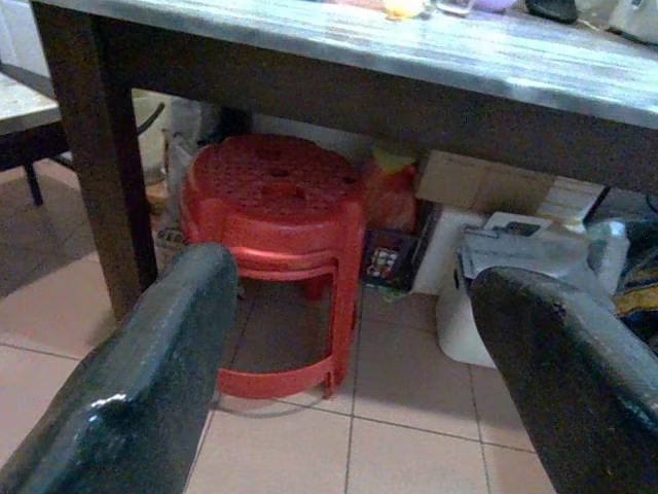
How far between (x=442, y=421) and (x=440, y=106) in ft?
2.318

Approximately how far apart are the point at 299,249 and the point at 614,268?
2.652ft

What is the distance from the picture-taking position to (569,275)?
91.5cm

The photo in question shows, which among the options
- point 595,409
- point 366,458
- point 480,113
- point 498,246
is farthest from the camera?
point 498,246

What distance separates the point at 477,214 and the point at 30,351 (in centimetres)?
102.5

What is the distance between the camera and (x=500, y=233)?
0.987 meters

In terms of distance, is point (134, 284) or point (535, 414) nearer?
point (535, 414)

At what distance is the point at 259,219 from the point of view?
58.8 centimetres

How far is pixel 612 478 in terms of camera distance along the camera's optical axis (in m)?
0.061

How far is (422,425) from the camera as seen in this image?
876mm

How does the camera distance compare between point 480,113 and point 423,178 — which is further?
point 423,178

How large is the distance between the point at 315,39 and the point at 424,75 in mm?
106

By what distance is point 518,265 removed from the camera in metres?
0.909

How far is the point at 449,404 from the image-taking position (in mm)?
923

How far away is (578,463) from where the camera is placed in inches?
2.67

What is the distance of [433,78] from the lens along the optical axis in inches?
15.37

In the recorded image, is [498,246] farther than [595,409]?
Yes

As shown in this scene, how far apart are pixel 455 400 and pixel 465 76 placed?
756mm

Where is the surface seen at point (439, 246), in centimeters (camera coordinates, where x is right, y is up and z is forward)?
(26.7, -0.1, 105.9)

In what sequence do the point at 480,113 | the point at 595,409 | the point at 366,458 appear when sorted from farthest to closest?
the point at 366,458 > the point at 480,113 > the point at 595,409

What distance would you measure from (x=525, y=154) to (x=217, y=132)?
0.815 m

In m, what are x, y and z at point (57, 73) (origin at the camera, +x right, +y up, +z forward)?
(-0.312, 0.194, 0.466)

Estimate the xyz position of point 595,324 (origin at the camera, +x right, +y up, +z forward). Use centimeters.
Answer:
(4.3, -1.3, 6.9)
